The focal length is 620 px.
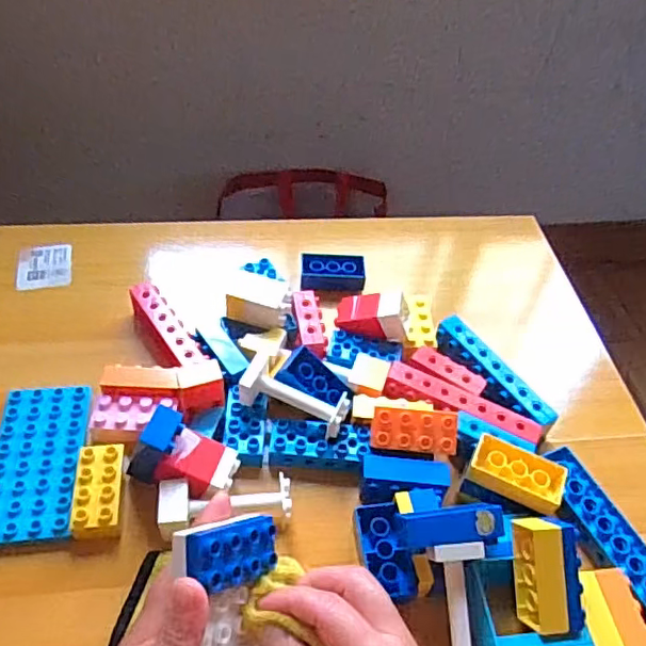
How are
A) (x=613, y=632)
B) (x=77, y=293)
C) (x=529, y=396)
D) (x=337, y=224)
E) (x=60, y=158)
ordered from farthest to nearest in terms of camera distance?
(x=60, y=158), (x=337, y=224), (x=77, y=293), (x=529, y=396), (x=613, y=632)

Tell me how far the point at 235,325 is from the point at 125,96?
0.682 m

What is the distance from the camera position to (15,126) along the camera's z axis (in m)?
1.020

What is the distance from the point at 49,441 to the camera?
1.568 ft

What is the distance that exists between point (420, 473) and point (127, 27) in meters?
0.894

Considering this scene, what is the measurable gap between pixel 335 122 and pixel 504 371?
74.9cm

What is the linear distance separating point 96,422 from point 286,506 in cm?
16.4

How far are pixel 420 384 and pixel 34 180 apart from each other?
0.849m

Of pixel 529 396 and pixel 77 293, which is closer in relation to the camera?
pixel 529 396

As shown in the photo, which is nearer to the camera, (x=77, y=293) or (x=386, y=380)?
(x=386, y=380)

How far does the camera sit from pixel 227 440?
1.557 feet

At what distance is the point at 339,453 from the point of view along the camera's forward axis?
480mm

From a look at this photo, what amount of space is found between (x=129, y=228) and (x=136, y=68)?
49.4cm

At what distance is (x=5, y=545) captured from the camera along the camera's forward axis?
16.81 inches

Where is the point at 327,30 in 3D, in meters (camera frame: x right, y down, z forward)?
(0.008, -0.507, 1.077)

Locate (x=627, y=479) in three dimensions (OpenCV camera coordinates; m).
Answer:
(0.265, 0.136, 0.542)

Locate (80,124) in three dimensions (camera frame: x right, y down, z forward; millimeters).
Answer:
(-413, -339, 1058)

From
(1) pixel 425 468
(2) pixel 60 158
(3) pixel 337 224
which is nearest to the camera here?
(1) pixel 425 468

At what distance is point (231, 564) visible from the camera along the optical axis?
1.096ft

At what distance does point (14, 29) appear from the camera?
0.956 meters

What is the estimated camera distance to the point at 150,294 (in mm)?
567

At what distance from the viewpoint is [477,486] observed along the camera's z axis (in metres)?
0.462

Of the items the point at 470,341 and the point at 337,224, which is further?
the point at 337,224
